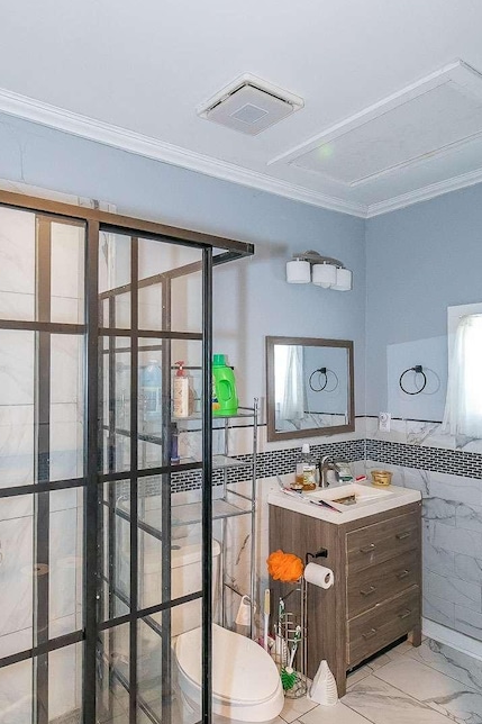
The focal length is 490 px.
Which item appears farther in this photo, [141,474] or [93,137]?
[93,137]

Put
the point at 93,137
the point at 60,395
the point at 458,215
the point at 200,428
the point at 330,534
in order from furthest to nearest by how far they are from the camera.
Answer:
the point at 458,215 → the point at 330,534 → the point at 93,137 → the point at 200,428 → the point at 60,395

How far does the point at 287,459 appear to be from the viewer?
110 inches

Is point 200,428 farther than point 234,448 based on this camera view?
No

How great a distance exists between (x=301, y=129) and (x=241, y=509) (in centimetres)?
183

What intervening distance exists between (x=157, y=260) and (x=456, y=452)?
2.15 metres

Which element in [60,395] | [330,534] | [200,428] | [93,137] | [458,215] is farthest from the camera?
[458,215]

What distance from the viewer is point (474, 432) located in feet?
8.81

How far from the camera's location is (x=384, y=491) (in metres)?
2.86

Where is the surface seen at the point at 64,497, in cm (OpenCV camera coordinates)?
(-47, 36, 125)

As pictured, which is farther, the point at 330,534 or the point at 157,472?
the point at 330,534

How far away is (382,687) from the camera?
247 centimetres

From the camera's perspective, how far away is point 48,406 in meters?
1.24

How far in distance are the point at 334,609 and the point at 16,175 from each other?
2363 millimetres

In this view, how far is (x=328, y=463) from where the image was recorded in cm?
294

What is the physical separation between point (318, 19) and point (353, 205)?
1.73 m

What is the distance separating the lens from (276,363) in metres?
2.75

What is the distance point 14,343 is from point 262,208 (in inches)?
71.2

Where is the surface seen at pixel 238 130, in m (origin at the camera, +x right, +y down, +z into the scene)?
(-0.02, -0.97, 2.09)

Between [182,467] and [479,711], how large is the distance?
1970 mm

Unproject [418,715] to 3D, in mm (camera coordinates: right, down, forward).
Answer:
(791, 1593, 2279)

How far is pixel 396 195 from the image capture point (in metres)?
3.00

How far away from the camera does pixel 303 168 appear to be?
252 centimetres
